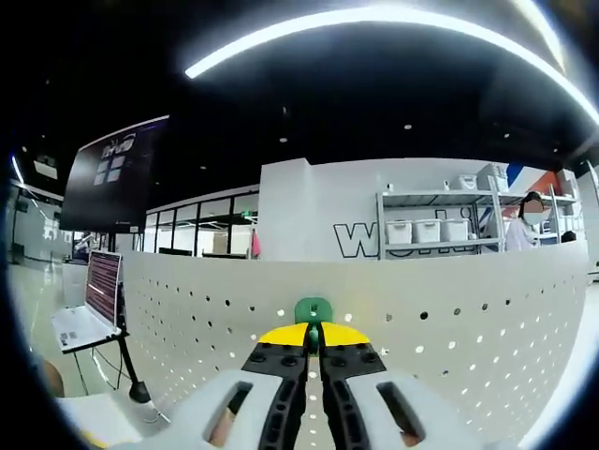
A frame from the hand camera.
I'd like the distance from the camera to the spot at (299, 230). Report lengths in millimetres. I'd say 2640 millimetres.
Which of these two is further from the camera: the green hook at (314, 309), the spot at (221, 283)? Farther: the spot at (221, 283)
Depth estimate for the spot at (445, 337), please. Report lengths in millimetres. It's roughly 100 millimetres from the lens.
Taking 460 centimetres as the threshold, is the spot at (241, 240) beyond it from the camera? no
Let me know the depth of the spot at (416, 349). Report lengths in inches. Maybe 4.1 inches.
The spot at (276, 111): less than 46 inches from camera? no
